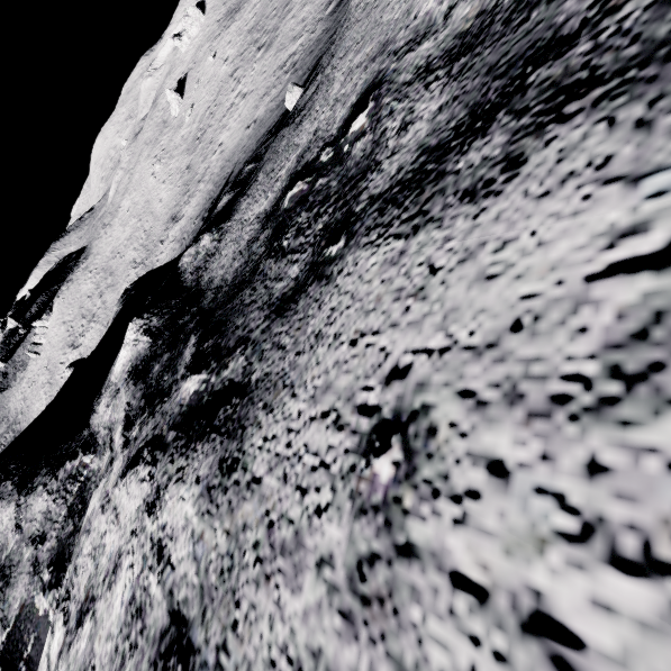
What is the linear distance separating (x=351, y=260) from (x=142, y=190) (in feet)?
210

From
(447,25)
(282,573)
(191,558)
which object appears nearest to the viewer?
(282,573)

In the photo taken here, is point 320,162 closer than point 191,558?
No

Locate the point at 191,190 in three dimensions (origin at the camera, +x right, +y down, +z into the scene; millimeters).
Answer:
(-15086, -15206, 37951)

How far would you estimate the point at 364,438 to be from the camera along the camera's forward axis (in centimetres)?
87

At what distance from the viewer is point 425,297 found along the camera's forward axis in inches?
35.9

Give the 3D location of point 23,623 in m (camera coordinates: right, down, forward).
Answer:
(-2.46, 2.27, 2.84)

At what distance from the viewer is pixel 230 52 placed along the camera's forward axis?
40.8 metres

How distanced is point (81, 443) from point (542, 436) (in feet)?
14.0

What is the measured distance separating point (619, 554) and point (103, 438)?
12.8ft

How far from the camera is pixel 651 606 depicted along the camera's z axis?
15.9 inches

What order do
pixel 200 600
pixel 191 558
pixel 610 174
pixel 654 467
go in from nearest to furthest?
pixel 654 467
pixel 610 174
pixel 200 600
pixel 191 558

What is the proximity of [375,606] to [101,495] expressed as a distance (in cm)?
236

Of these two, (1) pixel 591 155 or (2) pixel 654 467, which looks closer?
(2) pixel 654 467

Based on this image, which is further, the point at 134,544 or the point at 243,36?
the point at 243,36

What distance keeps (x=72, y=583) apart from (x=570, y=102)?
3157 mm

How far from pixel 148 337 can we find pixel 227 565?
114 inches

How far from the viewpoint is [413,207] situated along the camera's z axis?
3.79ft

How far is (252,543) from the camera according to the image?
106cm

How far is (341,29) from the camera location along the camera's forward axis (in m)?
3.53

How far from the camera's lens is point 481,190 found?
93 cm

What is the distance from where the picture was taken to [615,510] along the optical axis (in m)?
0.46

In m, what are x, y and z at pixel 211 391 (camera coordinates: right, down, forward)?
(-0.61, 0.28, 1.78)
